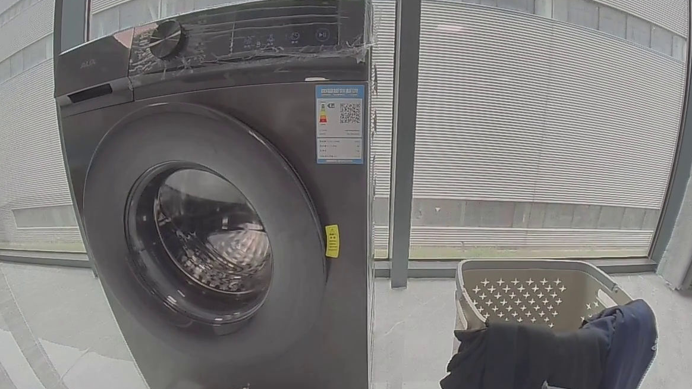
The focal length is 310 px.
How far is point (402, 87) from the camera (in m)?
0.963
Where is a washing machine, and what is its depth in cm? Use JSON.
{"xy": [217, 130], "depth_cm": 38.4}
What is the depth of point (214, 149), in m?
0.397
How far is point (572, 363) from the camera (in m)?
0.483
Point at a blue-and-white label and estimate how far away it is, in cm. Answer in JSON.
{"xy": [339, 104], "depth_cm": 39.8}
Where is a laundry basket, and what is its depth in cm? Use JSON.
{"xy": [541, 292], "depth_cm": 74.6}
